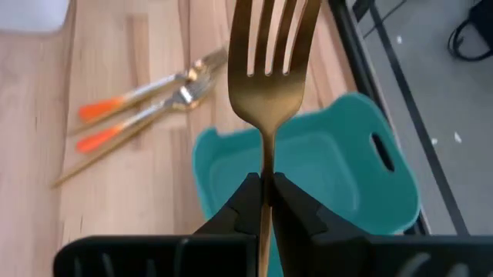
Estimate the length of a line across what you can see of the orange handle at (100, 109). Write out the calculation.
True size ~ 5.0 cm
Opposite edges: (79, 115), (122, 103)
Size in the image = sqrt((122 - 79)**2 + (115 - 103)**2) = 45 px
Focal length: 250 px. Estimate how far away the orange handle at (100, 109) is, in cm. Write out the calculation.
Distance = focal length * true size / size in the image = 250 * 5.0 / 45 = 27.8 cm
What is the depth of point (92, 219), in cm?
25.6
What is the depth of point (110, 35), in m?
0.331
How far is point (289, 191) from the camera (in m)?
0.086
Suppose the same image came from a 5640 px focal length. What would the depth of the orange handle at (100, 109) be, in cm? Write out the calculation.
Distance = focal length * true size / size in the image = 5640 * 5.0 / 45 = 626.7 cm
